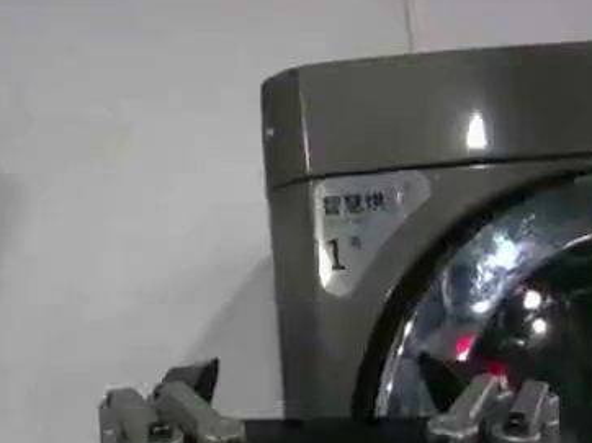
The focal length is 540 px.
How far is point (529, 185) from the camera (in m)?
0.572
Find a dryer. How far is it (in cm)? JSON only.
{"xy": [548, 201], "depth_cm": 56.1}
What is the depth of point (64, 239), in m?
1.511
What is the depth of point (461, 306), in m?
0.546
